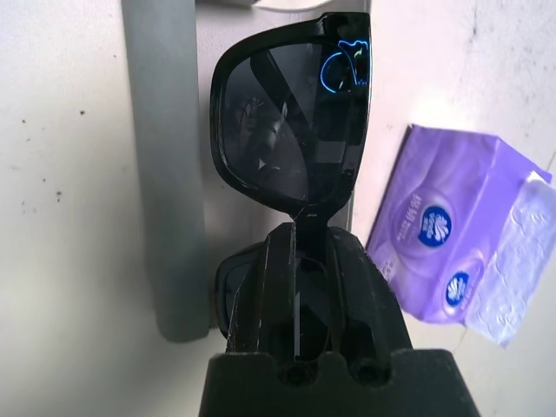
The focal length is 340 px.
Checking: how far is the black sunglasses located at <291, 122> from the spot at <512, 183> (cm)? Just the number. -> 17.0
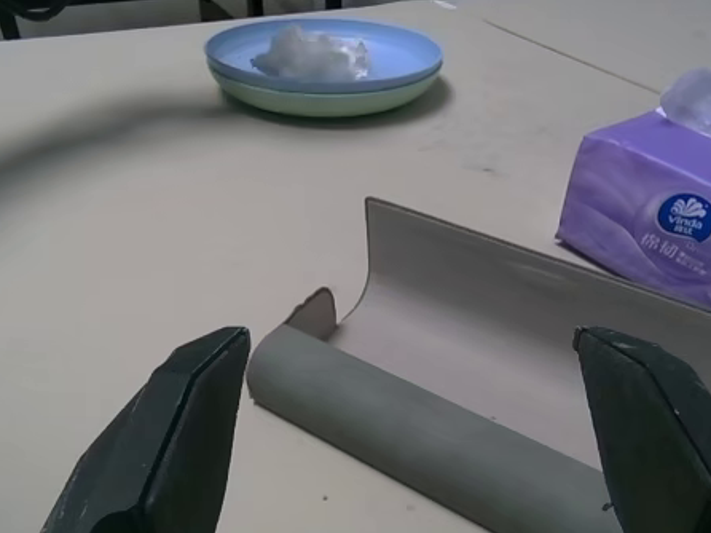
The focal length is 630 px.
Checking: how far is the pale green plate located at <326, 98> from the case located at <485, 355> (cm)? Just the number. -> 25.6
